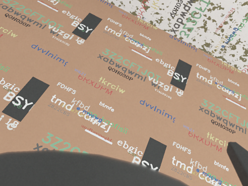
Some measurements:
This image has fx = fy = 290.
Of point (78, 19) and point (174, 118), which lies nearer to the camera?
point (174, 118)

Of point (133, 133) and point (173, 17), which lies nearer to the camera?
point (133, 133)

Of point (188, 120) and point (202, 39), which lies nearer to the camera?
point (188, 120)

